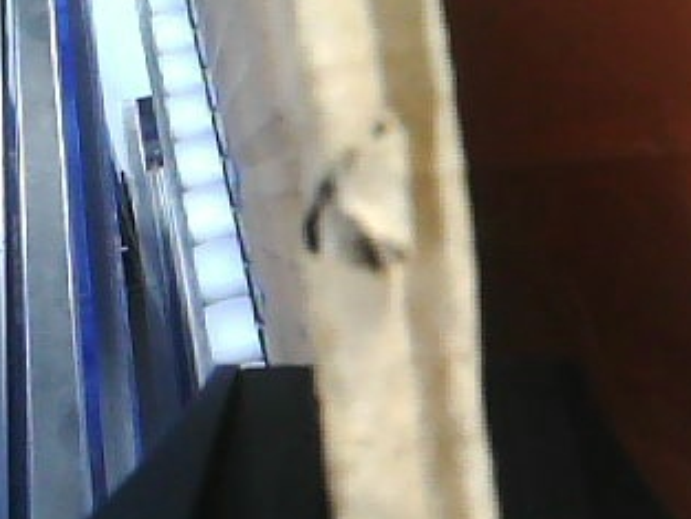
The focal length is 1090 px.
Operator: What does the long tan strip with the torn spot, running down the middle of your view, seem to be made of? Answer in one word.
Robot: Cardboard
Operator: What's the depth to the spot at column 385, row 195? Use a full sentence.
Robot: The range from the camera to the spot at column 385, row 195 is 3 in.
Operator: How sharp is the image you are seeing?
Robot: It is blurry and low in detail, with soft edges throughout.
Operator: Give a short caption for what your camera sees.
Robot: Close-up of a damaged tan edge between dark gripper jaws
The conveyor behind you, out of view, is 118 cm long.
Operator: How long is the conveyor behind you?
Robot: The conveyor behind me is 118 cm long.
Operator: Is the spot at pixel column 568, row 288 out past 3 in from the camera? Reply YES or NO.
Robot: YES
